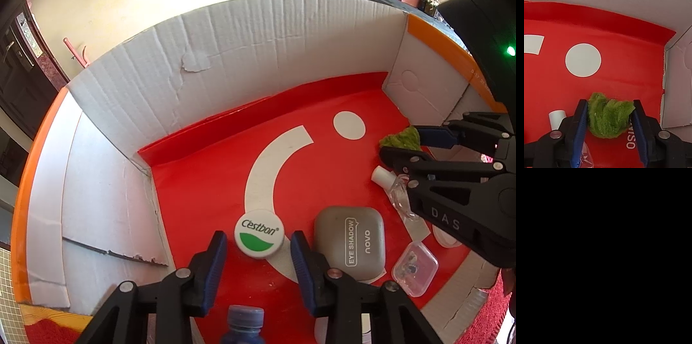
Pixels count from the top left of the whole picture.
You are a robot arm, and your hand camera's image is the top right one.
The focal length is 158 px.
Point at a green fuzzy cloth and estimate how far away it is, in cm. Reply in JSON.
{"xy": [608, 119], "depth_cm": 9.8}
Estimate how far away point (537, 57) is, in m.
0.131
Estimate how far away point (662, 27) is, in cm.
12.8
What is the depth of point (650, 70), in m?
0.141
